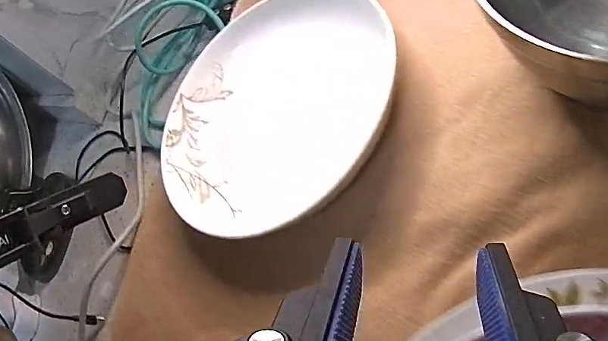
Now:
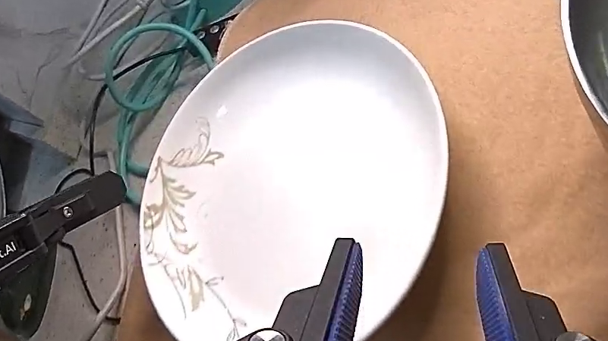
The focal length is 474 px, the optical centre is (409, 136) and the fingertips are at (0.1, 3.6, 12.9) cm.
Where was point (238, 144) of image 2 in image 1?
[245, 83]
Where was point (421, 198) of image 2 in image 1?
[376, 102]
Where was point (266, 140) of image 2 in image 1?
[268, 78]
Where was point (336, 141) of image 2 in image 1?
[320, 72]
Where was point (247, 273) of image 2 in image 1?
[246, 176]
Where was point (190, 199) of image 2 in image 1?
[204, 126]
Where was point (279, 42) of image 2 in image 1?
[279, 3]
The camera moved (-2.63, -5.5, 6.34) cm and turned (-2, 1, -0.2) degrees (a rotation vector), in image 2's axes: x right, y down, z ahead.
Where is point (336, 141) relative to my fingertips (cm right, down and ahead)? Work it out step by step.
In image 1: (320, 72)
Lens distortion: small
Corrected for the turn = (320, 72) rotated by (2, -1, 0.2) degrees = (311, 54)
Disparity in y = 54 - 141 = -87 px
Pixels from centre = 54 - 136 = -82 px
Depth = (focal length × move down - pixels from centre × move ahead) / disparity = (474 × (-5.5) - (-82) × 6.34) / (-87) = (-2607 - (-519.88)) / (-87) = -2087.12 / (-87) = 24.0 cm
Right of the camera = (x - centre x) × depth / focal length = (336 - 409) × 24.0 / 474 = -3.7 cm
Down from the camera = (y - centre y) × depth / focal length = (141 - 136) × 24.0 / 474 = 0.3 cm
Offset = (right, down, depth) - fingertips = (-3.7, 0.3, 24.0) - (0.1, 3.6, 12.9) = (-3.8, -3.3, 11.1) cm
Between the fingers? no
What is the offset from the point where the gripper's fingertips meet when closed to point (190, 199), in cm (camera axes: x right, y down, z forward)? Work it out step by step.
In image 1: (204, 126)
Lens distortion: too large to triangulate
Depth by eye ≈ 24.4 cm
Right of the camera ≈ -12.3 cm
Down from the camera ≈ 3.6 cm
Offset = (right, down, depth) - fingertips = (-12.3, 3.6, 24.4) - (0.1, 3.6, 12.9) = (-12.4, 0.0, 11.5) cm
Between the fingers? no
